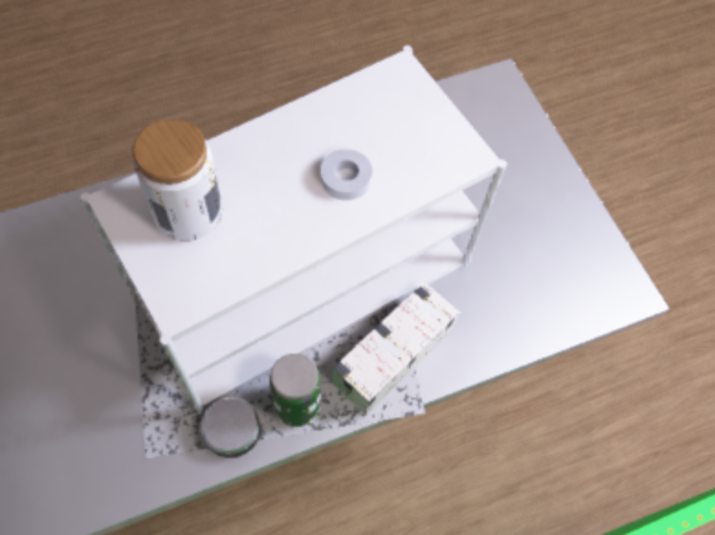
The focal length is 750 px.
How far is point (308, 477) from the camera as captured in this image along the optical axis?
6.469 feet

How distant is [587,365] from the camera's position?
2.158 meters

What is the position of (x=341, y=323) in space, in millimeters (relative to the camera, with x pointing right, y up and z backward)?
(-25, -88, -1181)

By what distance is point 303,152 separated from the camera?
1002 mm

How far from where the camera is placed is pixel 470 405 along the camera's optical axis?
2085 millimetres

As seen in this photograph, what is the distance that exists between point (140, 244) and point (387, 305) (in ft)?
1.417

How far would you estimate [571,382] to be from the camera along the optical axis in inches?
83.95

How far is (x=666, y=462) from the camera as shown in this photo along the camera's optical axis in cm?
203.5

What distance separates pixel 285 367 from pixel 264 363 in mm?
140

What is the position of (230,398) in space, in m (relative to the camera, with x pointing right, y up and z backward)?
(-0.188, -0.193, -1.096)

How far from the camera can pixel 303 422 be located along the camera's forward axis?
109.3 centimetres

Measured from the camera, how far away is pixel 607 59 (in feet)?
8.864

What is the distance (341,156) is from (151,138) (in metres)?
0.251

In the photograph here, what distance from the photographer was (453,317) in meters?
1.135

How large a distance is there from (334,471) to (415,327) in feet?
3.230

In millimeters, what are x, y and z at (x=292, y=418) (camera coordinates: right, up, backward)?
(-94, -217, -1071)

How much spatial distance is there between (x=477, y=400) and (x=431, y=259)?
3.148 feet
